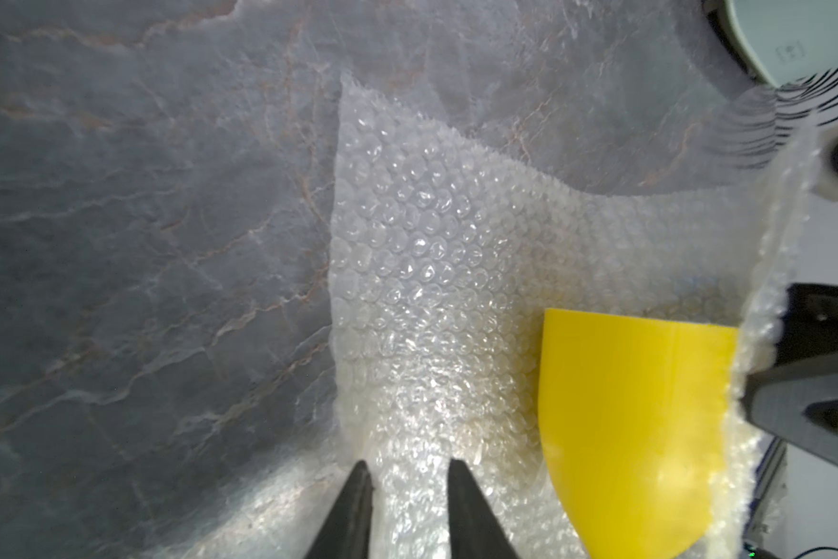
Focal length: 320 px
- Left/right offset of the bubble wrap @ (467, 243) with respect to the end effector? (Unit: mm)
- Probably 27mm to the right.
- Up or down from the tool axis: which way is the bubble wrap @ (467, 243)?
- Go up.
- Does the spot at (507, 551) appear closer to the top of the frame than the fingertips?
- No.
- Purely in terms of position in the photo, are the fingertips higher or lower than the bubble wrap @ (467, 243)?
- The fingertips are lower in the photo.
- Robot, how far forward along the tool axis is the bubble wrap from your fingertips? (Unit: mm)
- 77mm.
